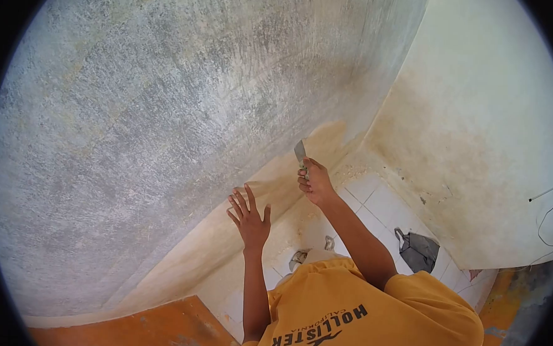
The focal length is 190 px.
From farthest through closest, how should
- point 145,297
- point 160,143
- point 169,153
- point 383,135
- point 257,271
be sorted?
point 383,135
point 145,297
point 257,271
point 169,153
point 160,143

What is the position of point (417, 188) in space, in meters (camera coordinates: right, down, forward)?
(1.169, 0.118, 1.282)

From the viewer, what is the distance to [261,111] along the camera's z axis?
0.348m

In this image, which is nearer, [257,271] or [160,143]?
[160,143]

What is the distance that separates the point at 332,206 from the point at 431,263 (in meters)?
1.717

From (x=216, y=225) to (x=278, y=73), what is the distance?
1.737 feet

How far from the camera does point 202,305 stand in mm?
1261

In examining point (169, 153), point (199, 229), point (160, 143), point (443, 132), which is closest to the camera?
point (160, 143)

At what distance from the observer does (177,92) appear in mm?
199

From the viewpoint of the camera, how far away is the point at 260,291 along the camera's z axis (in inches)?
17.04

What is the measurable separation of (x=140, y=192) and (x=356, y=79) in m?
0.643

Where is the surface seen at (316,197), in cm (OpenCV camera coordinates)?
(9.4, 5.8, 44.5)

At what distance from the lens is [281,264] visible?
144.8 centimetres

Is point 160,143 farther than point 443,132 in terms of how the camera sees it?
No

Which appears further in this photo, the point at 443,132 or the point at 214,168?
the point at 443,132

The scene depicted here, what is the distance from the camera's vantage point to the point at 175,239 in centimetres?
47.0

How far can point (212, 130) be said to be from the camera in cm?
29.5

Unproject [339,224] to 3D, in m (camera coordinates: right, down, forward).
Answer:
(0.146, 0.118, 0.421)

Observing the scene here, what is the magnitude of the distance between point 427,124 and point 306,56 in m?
1.021

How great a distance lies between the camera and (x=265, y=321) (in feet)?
1.261

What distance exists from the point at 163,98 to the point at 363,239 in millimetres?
465

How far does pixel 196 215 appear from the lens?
464 millimetres

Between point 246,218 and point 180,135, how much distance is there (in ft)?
1.121
